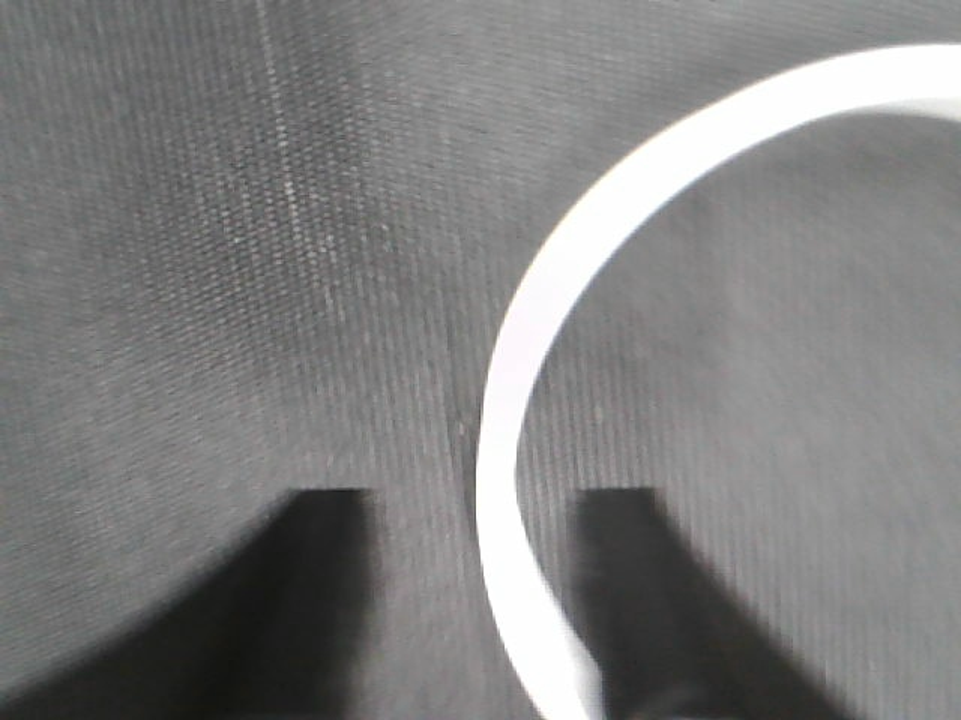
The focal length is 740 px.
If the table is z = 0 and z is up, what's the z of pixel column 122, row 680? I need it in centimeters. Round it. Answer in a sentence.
Its height is 10 cm.

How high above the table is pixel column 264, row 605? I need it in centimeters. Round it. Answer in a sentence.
Its height is 8 cm.

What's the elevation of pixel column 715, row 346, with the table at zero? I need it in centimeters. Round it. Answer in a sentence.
Its height is 0 cm.

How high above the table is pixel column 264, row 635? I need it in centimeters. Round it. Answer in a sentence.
Its height is 9 cm.

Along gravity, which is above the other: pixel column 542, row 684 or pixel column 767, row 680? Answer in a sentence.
Pixel column 767, row 680 is higher.

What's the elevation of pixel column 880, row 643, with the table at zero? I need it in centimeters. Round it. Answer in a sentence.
It's 0 cm up.

